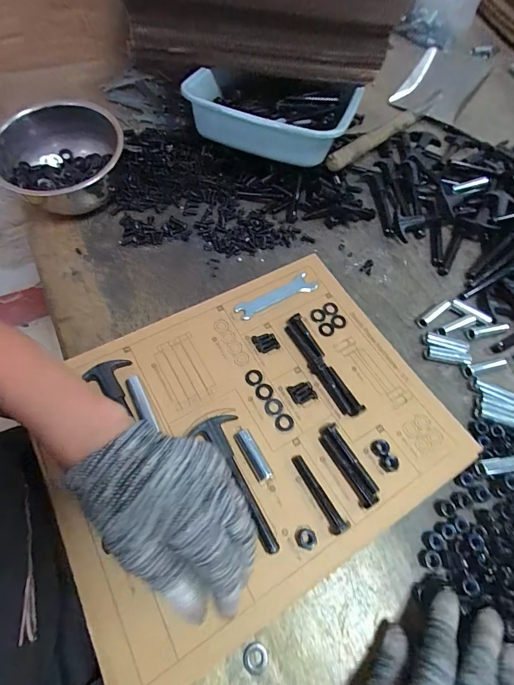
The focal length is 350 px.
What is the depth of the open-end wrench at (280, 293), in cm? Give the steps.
Edge pixels: (241, 318), (315, 282)
True size parallel to the image plane ≈ 10.1 cm
Size in pixels = sqrt((315 - 241)^2 + (318 - 282)^2) = 82 px
Distance = focal length * true size / size in pixels = 350 * 10.1 / 82 = 43.1 cm
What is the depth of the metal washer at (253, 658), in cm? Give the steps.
Edge pixels: (255, 641), (255, 676)
True size parallel to the image plane ≈ 2.8 cm
Size in pixels = 676 - 641 = 35 px
Distance = focal length * true size / size in pixels = 350 * 2.8 / 35 = 28.0 cm
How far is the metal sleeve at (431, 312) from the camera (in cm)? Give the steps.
Edge pixels: (417, 326), (450, 300)
True size parallel to the image plane ≈ 5.4 cm
Size in pixels = sqrt((450 - 417)^2 + (326 - 300)^2) = 42 px
Distance = focal length * true size / size in pixels = 350 * 5.4 / 42 = 45.0 cm
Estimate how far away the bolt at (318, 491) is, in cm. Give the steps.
Edge pixels: (291, 459), (344, 532)
True size parallel to the image plane ≈ 8.5 cm
Size in pixels = sqrt((344 - 291)^2 + (532 - 459)^2) = 90 px
Distance = focal length * true size / size in pixels = 350 * 8.5 / 90 = 33.1 cm
